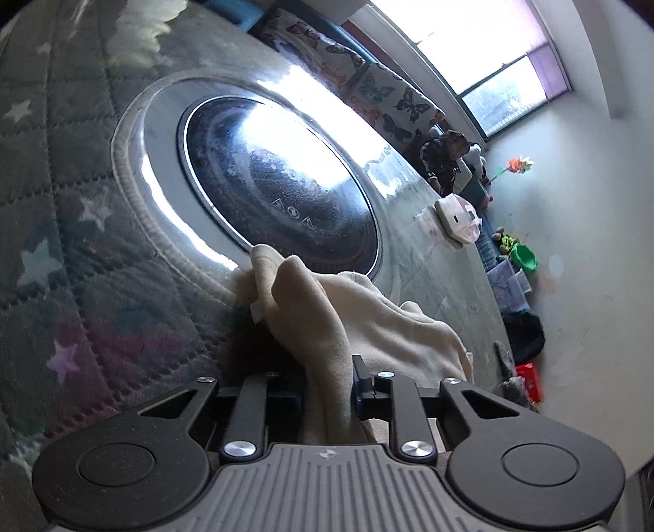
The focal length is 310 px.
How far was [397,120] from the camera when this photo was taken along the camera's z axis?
5.646 ft

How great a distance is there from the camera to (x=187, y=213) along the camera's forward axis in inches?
6.70

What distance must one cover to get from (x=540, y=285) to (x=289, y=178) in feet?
8.066

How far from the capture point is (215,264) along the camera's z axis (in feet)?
0.554

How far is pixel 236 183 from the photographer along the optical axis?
0.701 ft

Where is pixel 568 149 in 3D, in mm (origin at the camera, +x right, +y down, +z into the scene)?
(2291, -1330, 2028)

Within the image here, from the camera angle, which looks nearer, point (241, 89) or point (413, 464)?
point (413, 464)

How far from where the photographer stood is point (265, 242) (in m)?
0.209

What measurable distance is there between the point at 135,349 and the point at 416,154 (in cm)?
205.2

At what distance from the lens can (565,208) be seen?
1.986 metres

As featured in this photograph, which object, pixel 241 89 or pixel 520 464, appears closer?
pixel 520 464

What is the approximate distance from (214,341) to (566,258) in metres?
2.637

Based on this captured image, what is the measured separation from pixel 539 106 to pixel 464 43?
3.917 ft

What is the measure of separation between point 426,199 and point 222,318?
1.822ft

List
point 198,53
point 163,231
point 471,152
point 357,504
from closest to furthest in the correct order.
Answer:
point 357,504
point 163,231
point 198,53
point 471,152

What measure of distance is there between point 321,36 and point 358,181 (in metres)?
1.554

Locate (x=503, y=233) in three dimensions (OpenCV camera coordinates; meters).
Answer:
(1.534, -0.487, 2.361)

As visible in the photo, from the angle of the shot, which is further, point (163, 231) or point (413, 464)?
point (163, 231)

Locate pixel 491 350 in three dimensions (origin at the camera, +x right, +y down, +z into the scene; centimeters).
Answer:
(29.6, 11.4, 49.4)

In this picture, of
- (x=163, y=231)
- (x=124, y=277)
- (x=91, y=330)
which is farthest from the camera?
(x=163, y=231)

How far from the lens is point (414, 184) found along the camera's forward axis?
0.584 metres

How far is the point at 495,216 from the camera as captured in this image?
251.8 cm

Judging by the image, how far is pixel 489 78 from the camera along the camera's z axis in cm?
220.0
